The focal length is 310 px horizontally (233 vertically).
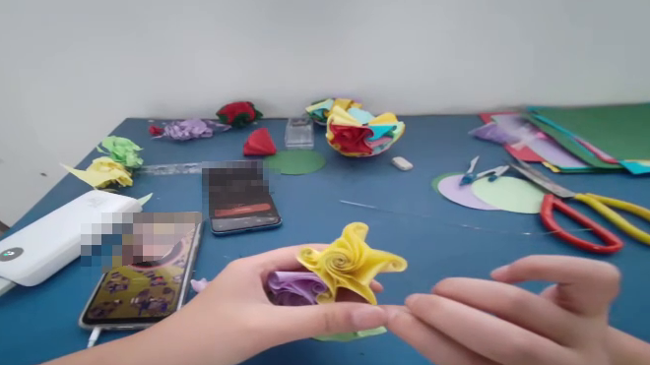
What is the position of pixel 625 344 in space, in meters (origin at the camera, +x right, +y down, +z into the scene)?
(0.150, 0.107, 0.155)

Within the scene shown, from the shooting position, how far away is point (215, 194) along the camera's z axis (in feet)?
1.214

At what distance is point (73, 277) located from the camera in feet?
0.764

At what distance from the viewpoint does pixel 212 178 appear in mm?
407

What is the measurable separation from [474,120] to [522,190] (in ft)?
0.856

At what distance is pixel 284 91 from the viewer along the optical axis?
0.624 m

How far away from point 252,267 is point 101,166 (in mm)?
334

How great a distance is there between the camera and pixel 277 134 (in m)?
0.549

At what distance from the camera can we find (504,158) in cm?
48.4

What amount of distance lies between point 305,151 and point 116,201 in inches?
10.78

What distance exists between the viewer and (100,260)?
0.254 metres

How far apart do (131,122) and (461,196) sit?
58.3cm

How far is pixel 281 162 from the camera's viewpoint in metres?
0.456

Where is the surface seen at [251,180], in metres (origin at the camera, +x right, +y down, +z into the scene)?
(-0.095, -0.004, 0.405)

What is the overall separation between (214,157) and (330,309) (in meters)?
0.403

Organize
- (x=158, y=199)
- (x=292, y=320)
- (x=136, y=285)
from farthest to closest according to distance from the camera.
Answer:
(x=158, y=199) > (x=136, y=285) > (x=292, y=320)

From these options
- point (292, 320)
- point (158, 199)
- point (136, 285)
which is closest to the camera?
point (292, 320)

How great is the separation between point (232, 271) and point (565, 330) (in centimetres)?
14.2

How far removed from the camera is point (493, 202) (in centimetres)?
38.9

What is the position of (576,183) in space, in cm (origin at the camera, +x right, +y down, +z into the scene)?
(29.8, 0.7, 42.7)

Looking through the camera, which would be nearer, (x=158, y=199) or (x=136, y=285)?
(x=136, y=285)

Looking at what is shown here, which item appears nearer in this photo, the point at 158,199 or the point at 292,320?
the point at 292,320
